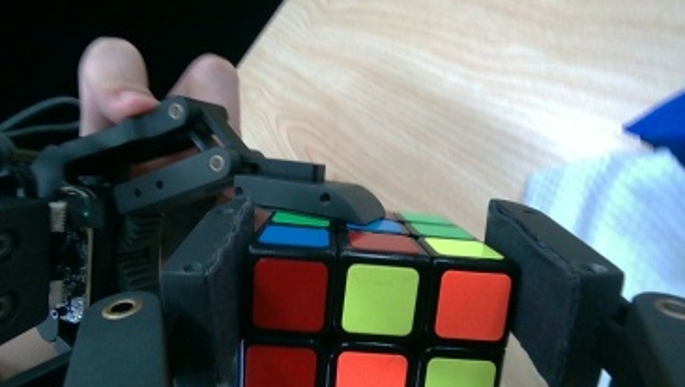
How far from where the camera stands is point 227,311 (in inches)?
2.78

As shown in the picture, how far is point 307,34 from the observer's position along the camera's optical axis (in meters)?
0.406

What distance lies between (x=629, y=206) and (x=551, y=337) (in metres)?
0.105

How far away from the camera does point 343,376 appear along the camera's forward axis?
0.263 feet

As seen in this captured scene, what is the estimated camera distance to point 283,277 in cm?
7.6

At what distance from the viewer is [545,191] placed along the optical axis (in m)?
0.180

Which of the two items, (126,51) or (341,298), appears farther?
(126,51)

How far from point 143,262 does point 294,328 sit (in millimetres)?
95

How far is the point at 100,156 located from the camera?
133 mm

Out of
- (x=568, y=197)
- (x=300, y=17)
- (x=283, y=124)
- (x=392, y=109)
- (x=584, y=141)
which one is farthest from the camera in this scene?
(x=300, y=17)

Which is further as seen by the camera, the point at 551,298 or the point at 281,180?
the point at 281,180

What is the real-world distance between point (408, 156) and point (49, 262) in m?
0.192

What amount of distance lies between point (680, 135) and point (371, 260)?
132 millimetres

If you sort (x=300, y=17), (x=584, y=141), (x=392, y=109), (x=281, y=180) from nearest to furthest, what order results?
1. (x=281, y=180)
2. (x=584, y=141)
3. (x=392, y=109)
4. (x=300, y=17)

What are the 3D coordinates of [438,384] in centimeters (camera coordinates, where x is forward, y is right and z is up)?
(8.1, 1.9, -3.9)

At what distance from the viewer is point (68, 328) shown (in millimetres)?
141

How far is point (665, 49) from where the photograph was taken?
185 millimetres

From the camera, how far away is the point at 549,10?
0.767 ft

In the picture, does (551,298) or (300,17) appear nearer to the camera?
(551,298)

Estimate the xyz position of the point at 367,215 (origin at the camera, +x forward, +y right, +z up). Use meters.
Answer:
(0.118, 0.007, -0.007)

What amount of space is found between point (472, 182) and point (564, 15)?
0.106 metres

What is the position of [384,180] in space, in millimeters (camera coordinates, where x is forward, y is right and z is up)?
(262, 27, 8)

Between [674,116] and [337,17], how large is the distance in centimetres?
29.6
